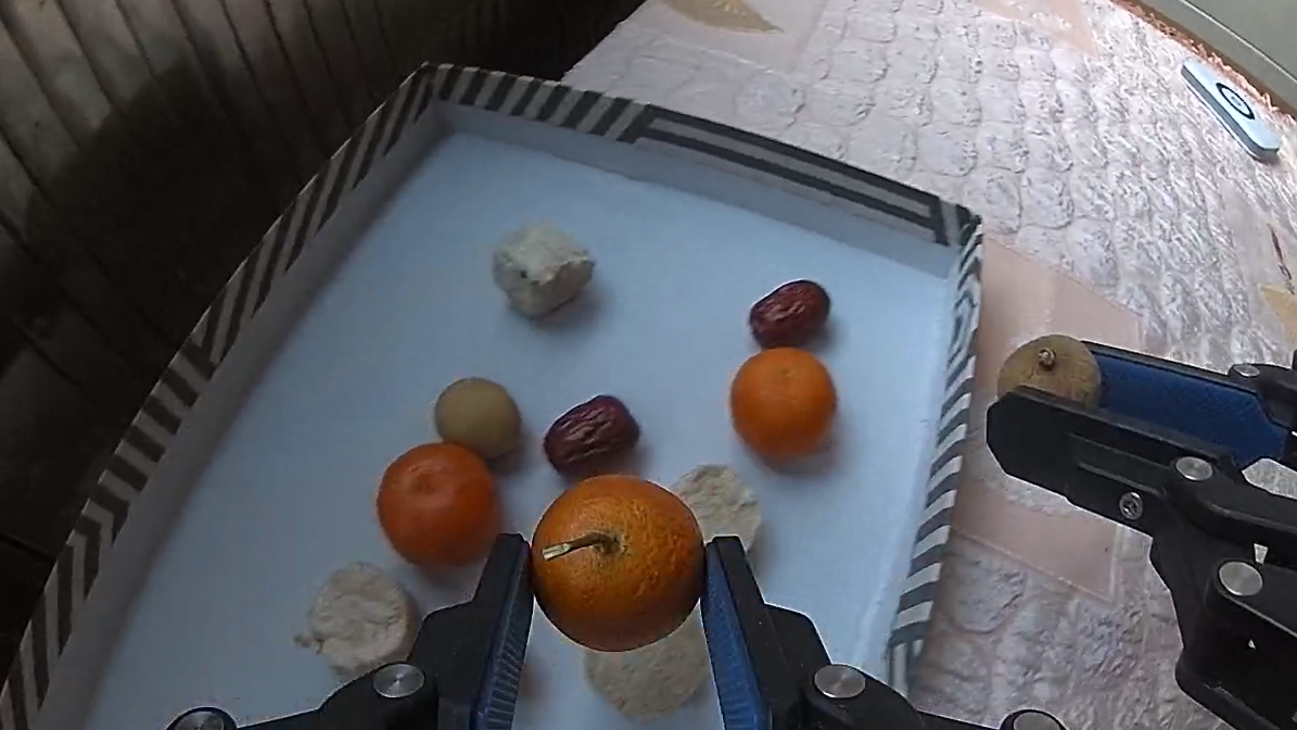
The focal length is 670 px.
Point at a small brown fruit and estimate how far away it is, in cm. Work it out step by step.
Pixel: (595, 431)
Edge pixels: (546, 456), (630, 414)
Apparent span = √((630 - 546)² + (456 - 414)²) = 94 px
Actual span ≈ 2.6 cm
Distance = focal length × actual span / apparent span = 670 × 2.6 / 94 = 18.5 cm
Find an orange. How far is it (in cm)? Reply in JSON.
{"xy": [619, 554], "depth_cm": 10.8}
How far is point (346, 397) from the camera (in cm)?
21.0
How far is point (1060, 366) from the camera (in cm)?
11.7
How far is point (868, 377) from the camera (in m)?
0.21
